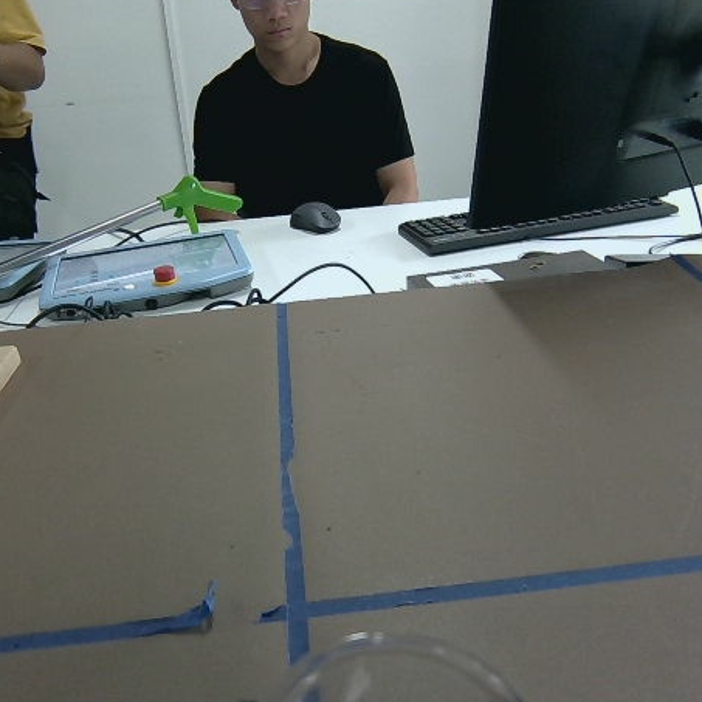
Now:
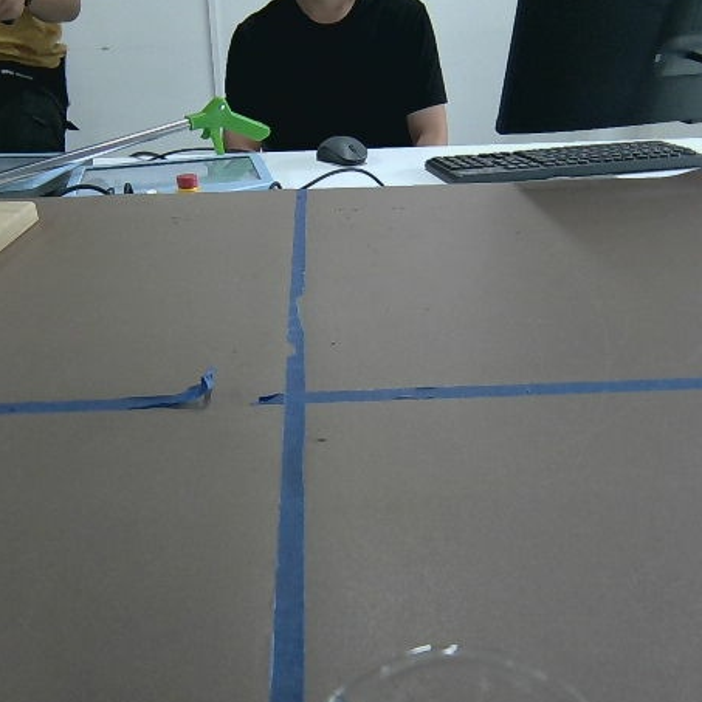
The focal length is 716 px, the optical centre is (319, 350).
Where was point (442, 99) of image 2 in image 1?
[409, 152]
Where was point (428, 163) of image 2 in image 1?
[401, 228]
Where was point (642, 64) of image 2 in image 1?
[605, 151]
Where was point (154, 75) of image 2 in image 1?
[120, 127]
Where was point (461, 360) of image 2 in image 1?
[456, 545]
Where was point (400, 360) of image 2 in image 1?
[397, 549]
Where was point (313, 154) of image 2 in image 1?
[286, 219]
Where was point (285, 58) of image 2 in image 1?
[252, 120]
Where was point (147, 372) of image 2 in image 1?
[147, 582]
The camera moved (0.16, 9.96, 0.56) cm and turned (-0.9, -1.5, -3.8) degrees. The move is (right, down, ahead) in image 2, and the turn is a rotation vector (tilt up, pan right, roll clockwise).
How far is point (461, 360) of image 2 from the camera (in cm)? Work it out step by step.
In image 1: (456, 545)
Lens distortion: small
Without the rotation = (456, 545) rotated by (0.9, 1.5, 3.8) degrees = (462, 543)
Parallax in y = 543 - 360 = 183 px
Pixels from centre = 543 - 350 = 193 px
Depth = (focal length · move down - pixels from centre · move ahead) / parallax = (716 · 9.96 - 193 · 0.56) / 183 = (7131.36 - 108.08) / 183 = 7023.28 / 183 = 38.4 cm
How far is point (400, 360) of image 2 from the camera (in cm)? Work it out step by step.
In image 1: (397, 549)
Lens distortion: small
Without the rotation = (397, 549) rotated by (0.9, 1.5, 3.8) degrees = (403, 543)
Parallax in y = 543 - 360 = 183 px
Pixels from centre = 543 - 350 = 193 px
Depth = (focal length · move down - pixels from centre · move ahead) / parallax = (716 · 9.96 - 193 · 0.56) / 183 = (7131.36 - 108.08) / 183 = 7023.28 / 183 = 38.4 cm
